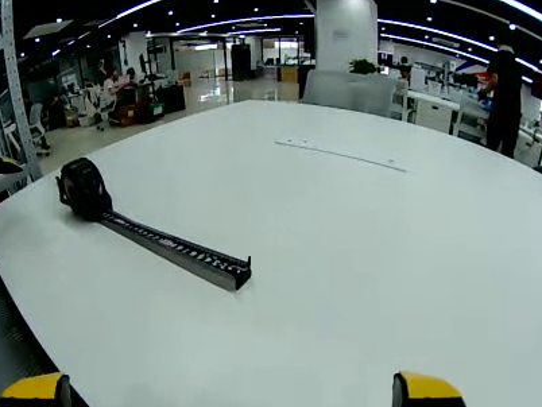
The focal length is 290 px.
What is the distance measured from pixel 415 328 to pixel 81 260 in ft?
1.19

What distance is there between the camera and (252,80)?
5.83 meters

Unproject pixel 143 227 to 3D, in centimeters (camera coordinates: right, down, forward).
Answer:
(-15.7, 2.7, 32.8)

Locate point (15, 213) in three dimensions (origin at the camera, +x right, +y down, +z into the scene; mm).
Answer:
(-487, -2, 388)

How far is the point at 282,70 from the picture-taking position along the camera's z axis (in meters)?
5.83

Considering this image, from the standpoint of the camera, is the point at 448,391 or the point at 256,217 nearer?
the point at 448,391

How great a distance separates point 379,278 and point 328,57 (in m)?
5.54

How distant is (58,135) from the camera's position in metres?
4.37

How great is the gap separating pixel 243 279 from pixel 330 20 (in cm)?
586.0

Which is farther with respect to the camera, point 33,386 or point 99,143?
point 99,143

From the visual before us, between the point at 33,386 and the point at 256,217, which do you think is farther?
the point at 256,217

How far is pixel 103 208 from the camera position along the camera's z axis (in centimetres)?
35.6

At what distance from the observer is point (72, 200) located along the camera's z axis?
35.5 centimetres

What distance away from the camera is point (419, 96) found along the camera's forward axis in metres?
2.59

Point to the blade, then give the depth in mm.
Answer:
(175,248), 286 mm

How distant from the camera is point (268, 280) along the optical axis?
263 mm

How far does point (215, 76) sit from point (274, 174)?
6.03m

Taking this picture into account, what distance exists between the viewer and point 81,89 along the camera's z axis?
176.33 inches
